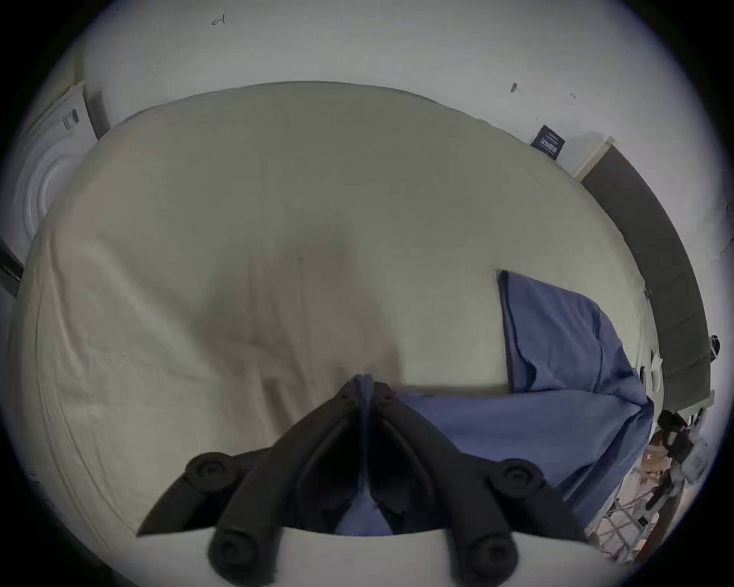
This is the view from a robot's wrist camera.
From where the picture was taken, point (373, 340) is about 0.139m away.
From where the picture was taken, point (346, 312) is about 0.143m away.
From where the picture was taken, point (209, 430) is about 0.092m away.
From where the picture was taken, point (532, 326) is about 0.154m away.
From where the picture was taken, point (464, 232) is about 0.202m away.
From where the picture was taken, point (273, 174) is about 0.187m away.
